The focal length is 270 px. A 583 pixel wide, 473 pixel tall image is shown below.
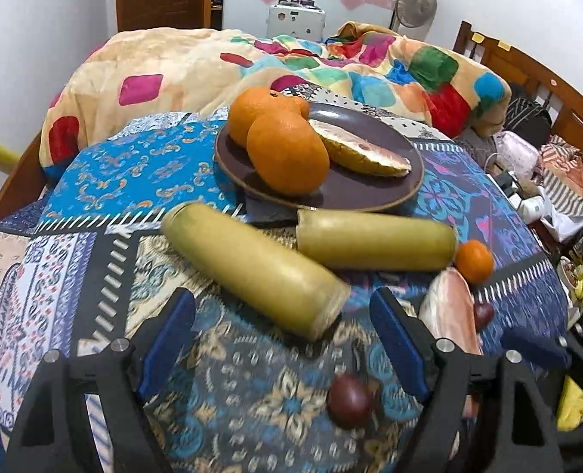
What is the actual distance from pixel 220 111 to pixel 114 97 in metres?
0.249

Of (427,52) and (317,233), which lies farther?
(427,52)

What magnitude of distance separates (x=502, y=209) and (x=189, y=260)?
0.322m

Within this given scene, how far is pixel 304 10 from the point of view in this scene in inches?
46.09

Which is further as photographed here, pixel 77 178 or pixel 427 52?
pixel 427 52

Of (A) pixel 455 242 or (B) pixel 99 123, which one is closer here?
(A) pixel 455 242

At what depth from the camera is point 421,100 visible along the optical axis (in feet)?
1.734

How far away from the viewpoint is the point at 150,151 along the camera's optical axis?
227 mm

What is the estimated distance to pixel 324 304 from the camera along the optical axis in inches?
4.68

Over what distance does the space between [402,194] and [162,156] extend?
0.217 meters

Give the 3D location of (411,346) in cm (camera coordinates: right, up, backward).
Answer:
(3.9, -3.6, -7.5)

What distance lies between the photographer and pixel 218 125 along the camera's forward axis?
0.267 metres

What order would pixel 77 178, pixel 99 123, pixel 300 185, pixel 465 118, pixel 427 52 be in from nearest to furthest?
pixel 300 185, pixel 77 178, pixel 99 123, pixel 465 118, pixel 427 52

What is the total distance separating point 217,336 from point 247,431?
0.054 metres

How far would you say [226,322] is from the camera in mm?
136

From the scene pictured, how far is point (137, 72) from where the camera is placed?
40.8cm

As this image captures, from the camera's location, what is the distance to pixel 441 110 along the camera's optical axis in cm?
53.5

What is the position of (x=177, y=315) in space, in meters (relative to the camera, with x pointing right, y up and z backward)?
(-0.043, -0.031, -0.091)

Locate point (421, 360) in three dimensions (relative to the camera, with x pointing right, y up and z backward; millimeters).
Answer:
(40, -39, -68)

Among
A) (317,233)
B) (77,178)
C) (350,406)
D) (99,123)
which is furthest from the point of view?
(99,123)

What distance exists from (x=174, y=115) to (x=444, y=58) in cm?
70.5

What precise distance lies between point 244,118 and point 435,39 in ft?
6.475

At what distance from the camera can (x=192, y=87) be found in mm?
413
